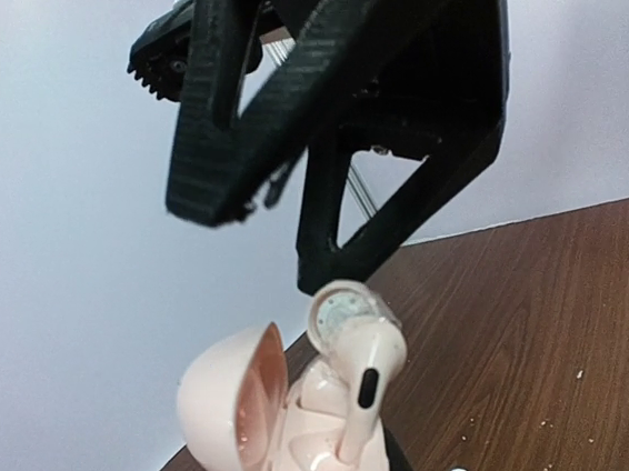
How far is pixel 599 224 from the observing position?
44.8 cm

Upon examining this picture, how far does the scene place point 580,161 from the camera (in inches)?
20.68

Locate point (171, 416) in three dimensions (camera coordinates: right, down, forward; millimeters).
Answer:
(-244, 302, 551)

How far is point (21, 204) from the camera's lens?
1.573ft

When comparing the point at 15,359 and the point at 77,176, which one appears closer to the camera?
the point at 15,359

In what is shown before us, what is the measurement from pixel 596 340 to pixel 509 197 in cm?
42.9

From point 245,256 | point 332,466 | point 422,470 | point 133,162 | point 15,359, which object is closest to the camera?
point 332,466

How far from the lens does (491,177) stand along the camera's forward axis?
2.198 feet

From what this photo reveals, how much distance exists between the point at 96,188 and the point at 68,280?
0.162 metres

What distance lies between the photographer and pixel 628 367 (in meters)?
0.235

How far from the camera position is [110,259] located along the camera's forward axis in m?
0.556

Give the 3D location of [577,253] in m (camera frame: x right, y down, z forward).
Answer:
(0.361, 0.022, 0.428)

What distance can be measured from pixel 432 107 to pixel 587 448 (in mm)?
280

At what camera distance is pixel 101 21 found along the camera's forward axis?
0.600 meters

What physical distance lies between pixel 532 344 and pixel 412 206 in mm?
342

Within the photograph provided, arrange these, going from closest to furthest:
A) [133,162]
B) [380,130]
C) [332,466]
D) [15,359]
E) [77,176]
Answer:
[332,466] → [380,130] → [15,359] → [77,176] → [133,162]

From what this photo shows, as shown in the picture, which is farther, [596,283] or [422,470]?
[596,283]

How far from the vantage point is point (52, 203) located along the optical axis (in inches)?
20.17

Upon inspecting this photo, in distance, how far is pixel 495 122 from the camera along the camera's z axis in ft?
0.338

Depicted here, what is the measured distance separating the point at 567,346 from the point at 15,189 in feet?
2.581

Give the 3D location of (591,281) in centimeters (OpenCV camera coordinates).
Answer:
(33.3, 5.2, 36.3)

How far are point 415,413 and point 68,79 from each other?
2.514 feet

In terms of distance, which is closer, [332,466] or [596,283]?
[332,466]
